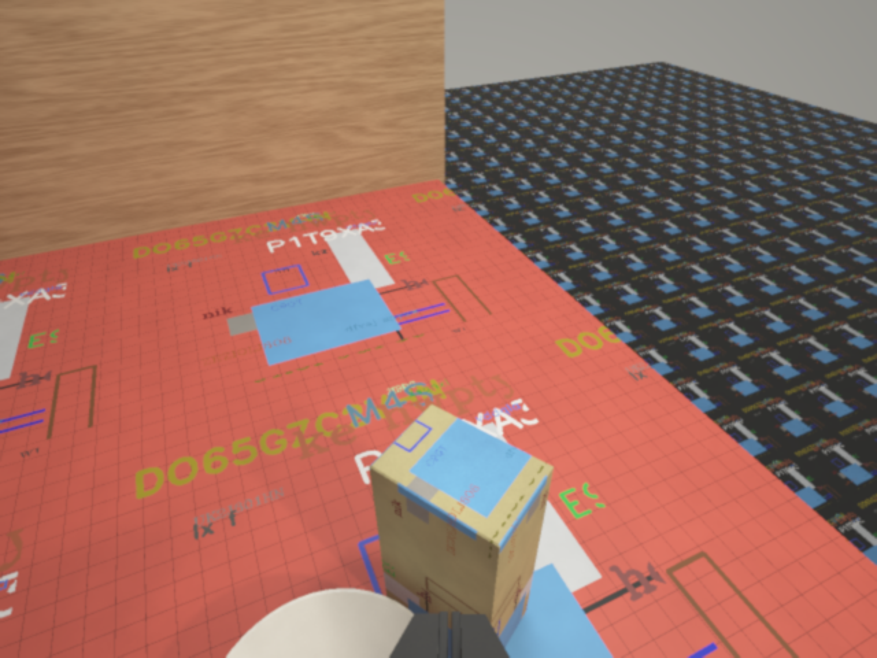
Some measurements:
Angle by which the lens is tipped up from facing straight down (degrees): 52°
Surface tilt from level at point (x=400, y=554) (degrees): 90°
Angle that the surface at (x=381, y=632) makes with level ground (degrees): 58°
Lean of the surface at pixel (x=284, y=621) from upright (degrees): 30°
